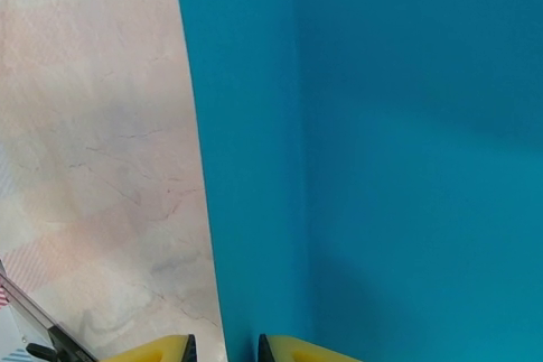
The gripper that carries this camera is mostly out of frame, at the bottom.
The lateral move that lines the hand up with the layered teal paper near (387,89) is 4.6 centimetres right.
In camera coordinates, the layered teal paper has a depth of 12.4 centimetres.
